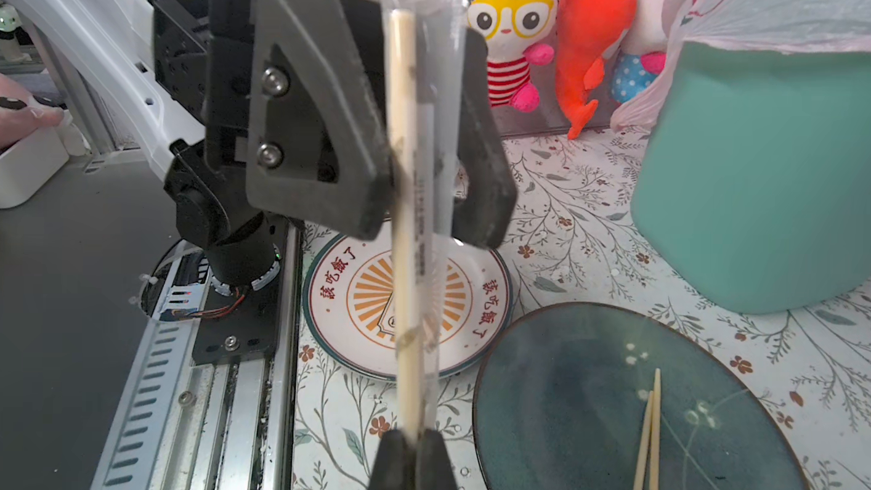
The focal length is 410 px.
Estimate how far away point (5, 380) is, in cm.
35.2
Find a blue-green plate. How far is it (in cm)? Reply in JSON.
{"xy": [567, 371], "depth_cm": 34.2}
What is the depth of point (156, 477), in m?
0.295
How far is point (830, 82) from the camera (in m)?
0.270
